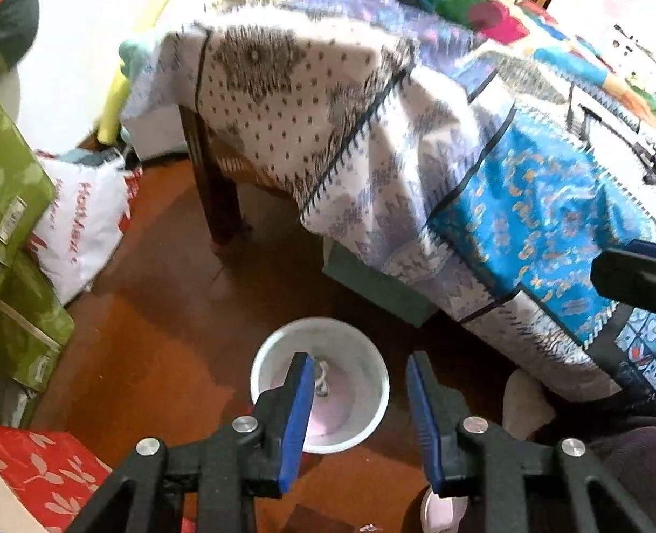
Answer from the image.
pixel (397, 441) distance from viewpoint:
54.1 cm
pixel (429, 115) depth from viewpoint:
25.9 cm
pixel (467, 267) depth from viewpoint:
30.9 cm
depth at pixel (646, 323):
26.1 cm
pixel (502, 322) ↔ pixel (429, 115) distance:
22.0 cm
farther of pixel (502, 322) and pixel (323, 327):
Pixel (323, 327)
